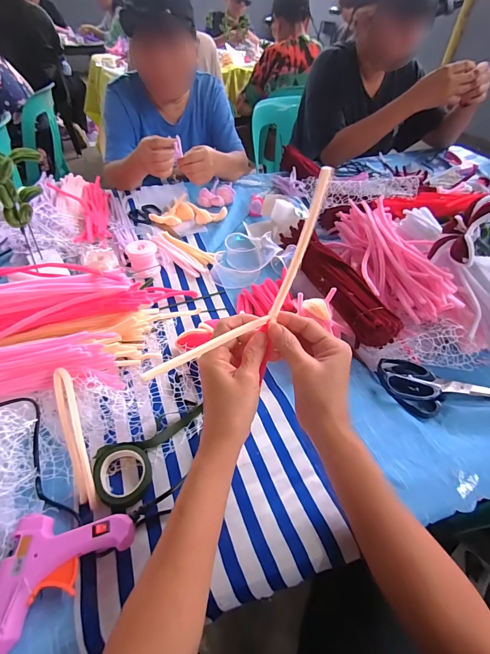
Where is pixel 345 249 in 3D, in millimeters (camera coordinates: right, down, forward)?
(198, -153, 637)

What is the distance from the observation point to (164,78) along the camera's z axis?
33.15 inches

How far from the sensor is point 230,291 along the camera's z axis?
0.581 metres

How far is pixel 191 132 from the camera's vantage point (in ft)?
3.199

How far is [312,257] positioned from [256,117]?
1.101 meters

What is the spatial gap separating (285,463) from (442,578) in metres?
0.162

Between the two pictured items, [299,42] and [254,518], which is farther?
[299,42]

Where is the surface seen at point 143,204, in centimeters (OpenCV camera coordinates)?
(-25.4, -30.6, 80.5)

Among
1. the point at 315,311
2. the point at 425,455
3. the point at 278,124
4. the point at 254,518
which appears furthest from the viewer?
the point at 278,124

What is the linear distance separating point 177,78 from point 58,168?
122.1 cm

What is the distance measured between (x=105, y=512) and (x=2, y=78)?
1.896 m

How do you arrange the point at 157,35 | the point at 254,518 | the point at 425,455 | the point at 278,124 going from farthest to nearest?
the point at 278,124
the point at 157,35
the point at 425,455
the point at 254,518

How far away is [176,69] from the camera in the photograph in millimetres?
837

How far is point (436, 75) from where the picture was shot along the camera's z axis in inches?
30.18

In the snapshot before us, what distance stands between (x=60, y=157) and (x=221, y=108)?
1.225 m

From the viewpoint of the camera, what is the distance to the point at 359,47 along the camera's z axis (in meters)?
0.957

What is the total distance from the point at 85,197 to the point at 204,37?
1.177 metres

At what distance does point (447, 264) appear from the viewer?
49.5 cm

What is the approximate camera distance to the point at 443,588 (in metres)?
0.250

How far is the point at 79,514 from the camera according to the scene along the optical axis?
1.049 ft

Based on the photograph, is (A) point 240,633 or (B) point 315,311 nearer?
(B) point 315,311

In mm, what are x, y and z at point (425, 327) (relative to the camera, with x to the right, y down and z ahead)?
(270, 2, 483)

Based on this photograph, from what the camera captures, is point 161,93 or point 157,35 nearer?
point 157,35
